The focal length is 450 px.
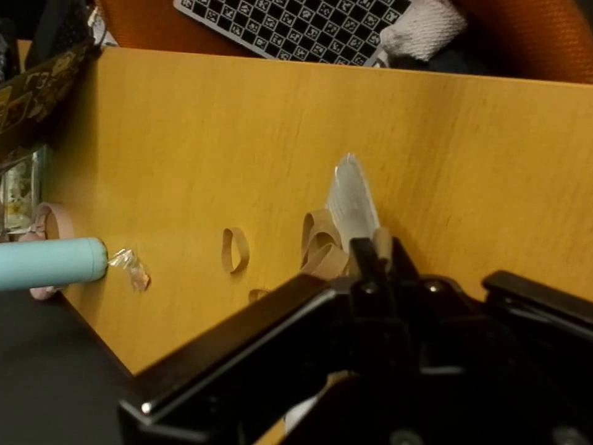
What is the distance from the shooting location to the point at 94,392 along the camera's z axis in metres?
0.66

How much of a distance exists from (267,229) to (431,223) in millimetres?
180

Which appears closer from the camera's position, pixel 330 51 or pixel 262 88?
pixel 262 88

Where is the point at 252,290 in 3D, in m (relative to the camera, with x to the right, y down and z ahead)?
(-0.046, 0.071, 0.468)

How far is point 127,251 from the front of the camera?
0.67m

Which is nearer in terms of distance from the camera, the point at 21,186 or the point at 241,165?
the point at 241,165

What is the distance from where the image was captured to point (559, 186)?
0.870 ft

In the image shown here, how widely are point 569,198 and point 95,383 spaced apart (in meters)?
0.67

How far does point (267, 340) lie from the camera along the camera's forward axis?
0.10 m

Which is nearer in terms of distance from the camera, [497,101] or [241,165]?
[497,101]

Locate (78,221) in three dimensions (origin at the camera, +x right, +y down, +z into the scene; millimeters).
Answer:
(-379, -2, 792)

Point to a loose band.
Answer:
(239, 250)

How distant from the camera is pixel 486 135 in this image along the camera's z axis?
0.970ft

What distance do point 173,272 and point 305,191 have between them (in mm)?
253

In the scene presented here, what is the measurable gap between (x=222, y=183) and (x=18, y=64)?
0.75 metres

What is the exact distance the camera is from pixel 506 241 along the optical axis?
0.946ft

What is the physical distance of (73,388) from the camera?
660 millimetres

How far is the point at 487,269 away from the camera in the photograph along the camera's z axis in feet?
0.97
